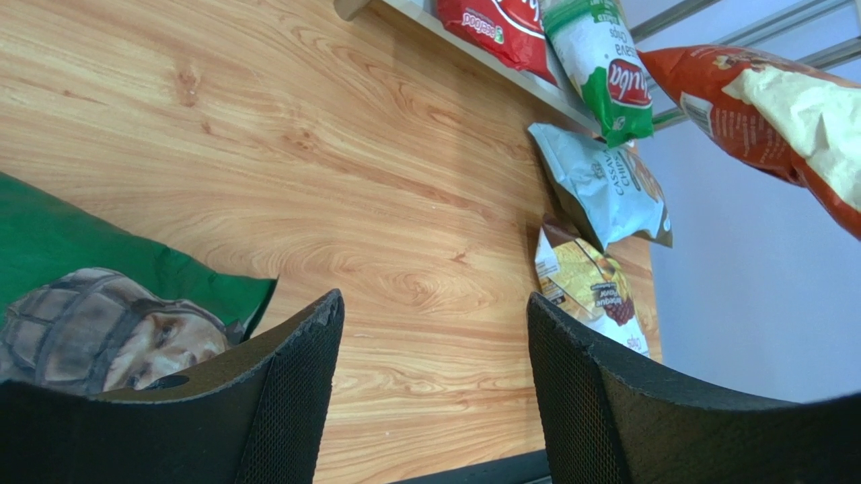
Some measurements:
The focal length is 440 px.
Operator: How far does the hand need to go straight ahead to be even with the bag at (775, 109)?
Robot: 20.1 cm.
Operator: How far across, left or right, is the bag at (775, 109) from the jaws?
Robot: Right by 24.8 cm.
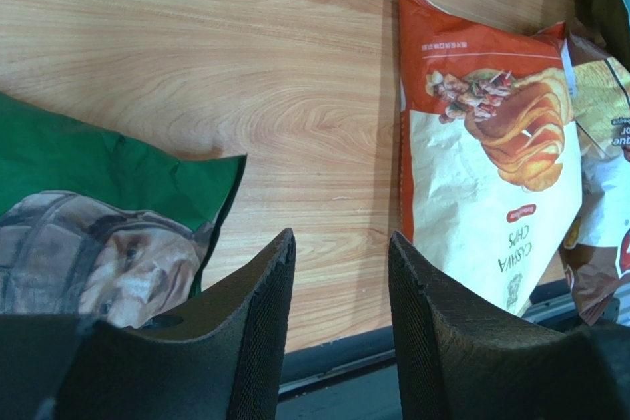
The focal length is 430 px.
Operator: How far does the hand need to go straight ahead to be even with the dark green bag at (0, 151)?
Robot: 3.9 cm.
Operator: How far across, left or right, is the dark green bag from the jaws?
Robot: Left by 13.9 cm.
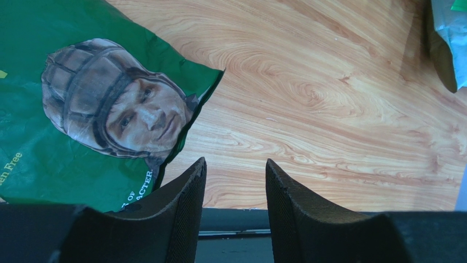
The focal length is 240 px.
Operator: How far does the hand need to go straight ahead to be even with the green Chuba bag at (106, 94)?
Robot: 3.5 cm.
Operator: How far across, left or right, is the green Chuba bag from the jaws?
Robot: Left by 8.4 cm.
